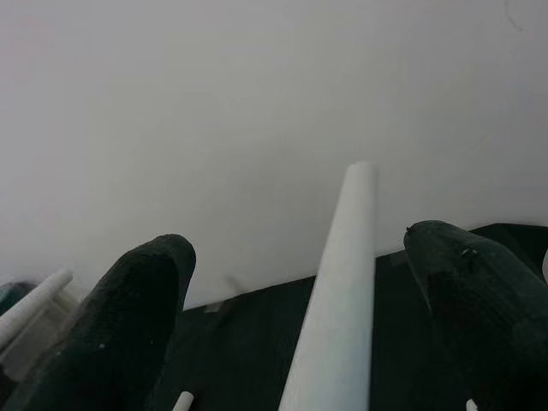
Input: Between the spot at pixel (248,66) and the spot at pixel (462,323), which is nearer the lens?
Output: The spot at pixel (462,323).
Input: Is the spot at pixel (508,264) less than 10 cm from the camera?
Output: Yes.
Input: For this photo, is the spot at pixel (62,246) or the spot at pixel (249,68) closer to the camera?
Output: The spot at pixel (249,68).
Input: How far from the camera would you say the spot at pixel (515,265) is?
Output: 6.8 cm.
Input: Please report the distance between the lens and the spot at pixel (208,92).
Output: 54.7 cm.
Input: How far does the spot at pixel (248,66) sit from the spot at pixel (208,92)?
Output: 7.8 cm.
